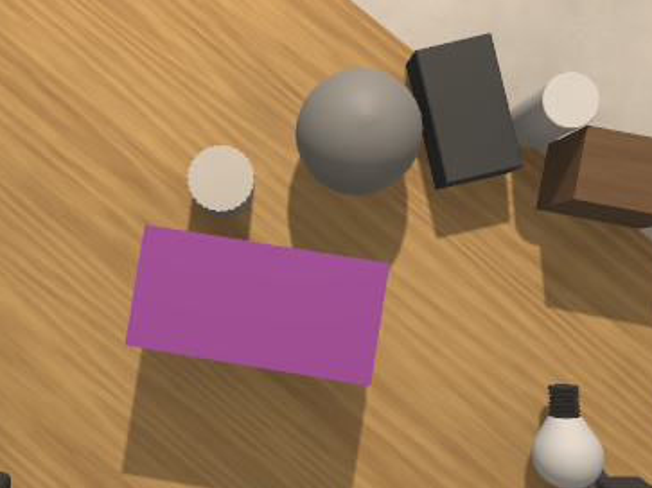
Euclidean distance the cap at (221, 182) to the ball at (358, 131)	2.2 inches
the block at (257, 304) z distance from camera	10.3 inches
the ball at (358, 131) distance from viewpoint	10.5 inches
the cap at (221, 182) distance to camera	10.9 inches
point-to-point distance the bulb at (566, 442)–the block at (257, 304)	5.2 inches
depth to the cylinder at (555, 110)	11.2 inches
